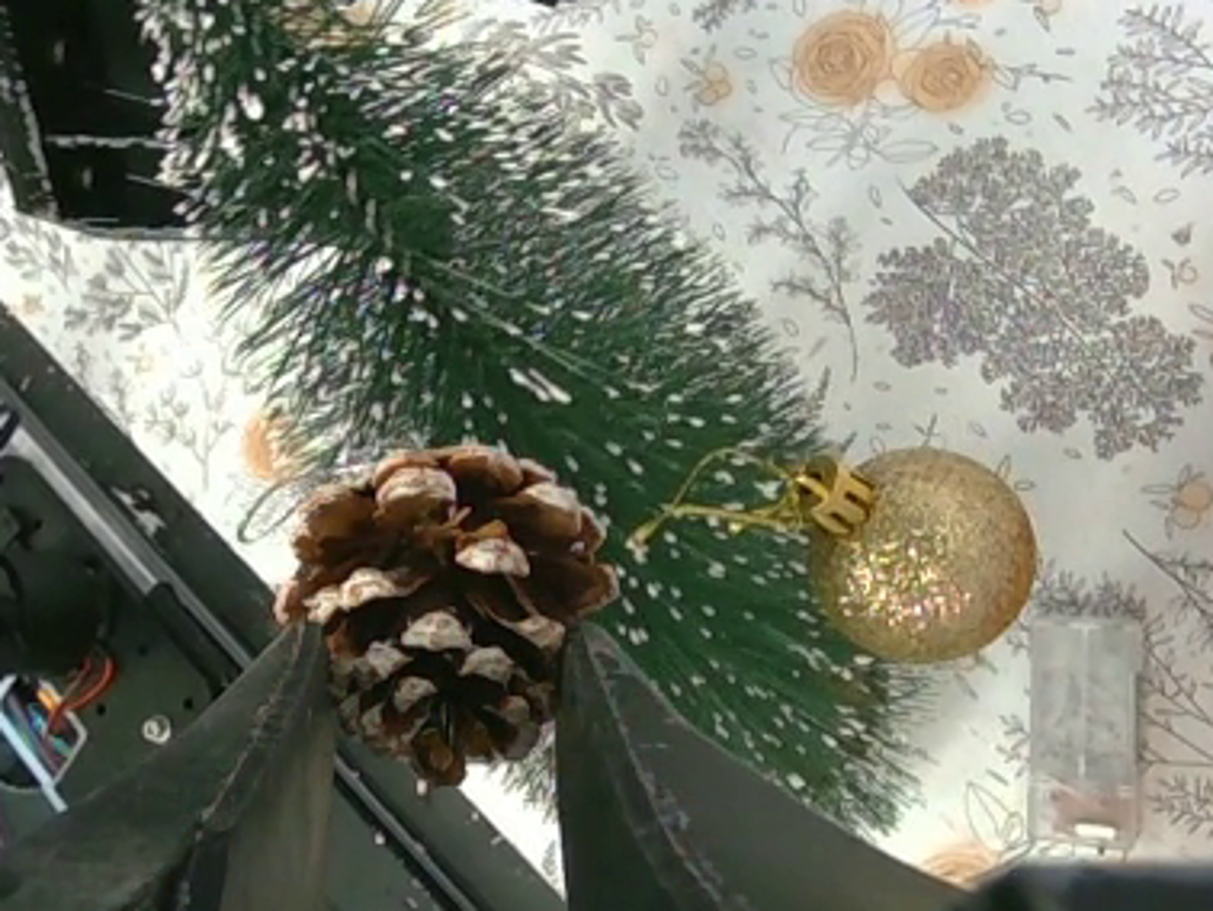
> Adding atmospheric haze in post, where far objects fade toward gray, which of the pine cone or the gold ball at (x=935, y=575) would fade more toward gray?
the gold ball
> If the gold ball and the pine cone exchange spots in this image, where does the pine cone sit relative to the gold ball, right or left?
right
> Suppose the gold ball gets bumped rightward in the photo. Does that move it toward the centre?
no
